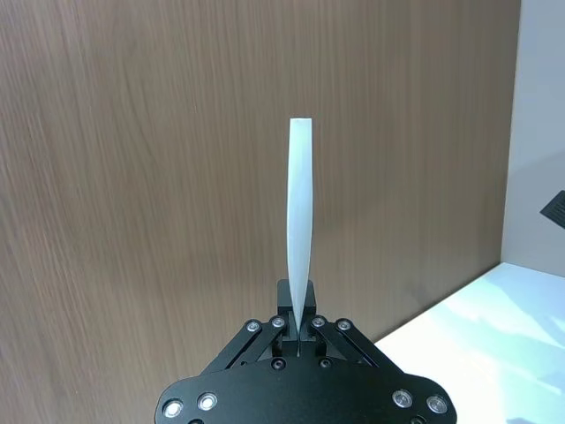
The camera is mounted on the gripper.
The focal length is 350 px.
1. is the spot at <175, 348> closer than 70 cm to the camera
yes
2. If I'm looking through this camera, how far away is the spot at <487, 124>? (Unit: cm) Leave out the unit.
58.2
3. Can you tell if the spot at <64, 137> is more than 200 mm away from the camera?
yes
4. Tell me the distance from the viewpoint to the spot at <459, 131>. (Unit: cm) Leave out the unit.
53.4
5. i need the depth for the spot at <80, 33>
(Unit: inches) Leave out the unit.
9.2
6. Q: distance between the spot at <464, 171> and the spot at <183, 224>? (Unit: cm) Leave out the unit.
47.6
